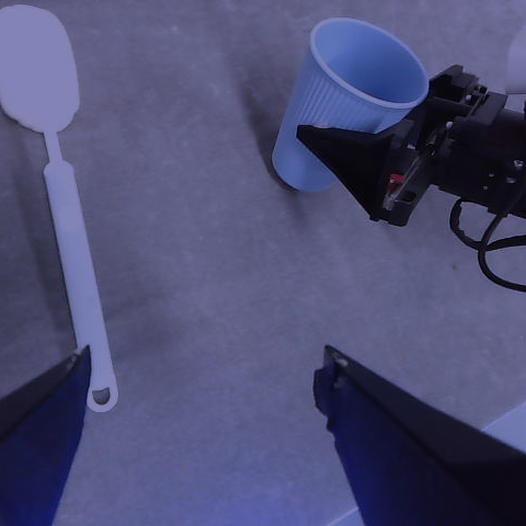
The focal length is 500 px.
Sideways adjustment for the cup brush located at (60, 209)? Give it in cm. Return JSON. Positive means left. {"left_cm": 9.7}
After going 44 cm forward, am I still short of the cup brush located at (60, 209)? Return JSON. {"value": false}
